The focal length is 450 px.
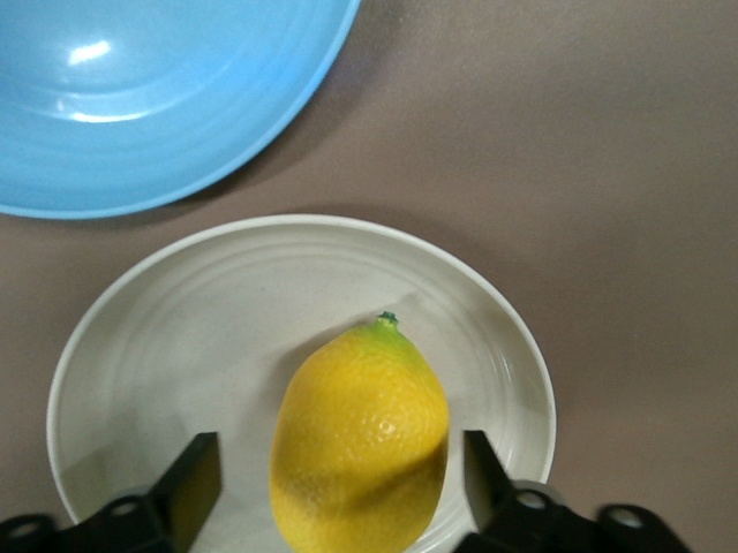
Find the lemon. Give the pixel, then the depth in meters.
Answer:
(360, 436), 0.136 meters

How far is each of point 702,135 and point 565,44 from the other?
6.6 centimetres

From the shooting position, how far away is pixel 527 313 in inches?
7.38

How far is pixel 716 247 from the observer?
184 millimetres

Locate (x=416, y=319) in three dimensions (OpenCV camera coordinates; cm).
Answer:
(1.7, 1.6, 17.3)

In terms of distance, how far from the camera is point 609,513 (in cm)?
10.0

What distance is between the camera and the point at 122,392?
0.577 ft

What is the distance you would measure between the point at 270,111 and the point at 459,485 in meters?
0.171

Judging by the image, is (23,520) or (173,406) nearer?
(23,520)

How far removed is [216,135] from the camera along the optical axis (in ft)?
0.478

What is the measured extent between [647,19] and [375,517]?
0.632 ft

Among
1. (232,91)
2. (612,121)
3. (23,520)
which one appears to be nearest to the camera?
(23,520)

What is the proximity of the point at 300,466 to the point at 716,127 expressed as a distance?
0.196 m

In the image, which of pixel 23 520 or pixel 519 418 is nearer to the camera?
pixel 23 520

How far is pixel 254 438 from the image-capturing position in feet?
0.632

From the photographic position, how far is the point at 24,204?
0.141 m

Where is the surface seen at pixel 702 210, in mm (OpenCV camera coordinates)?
(134, -28, 179)

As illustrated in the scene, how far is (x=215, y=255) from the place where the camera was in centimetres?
15.9
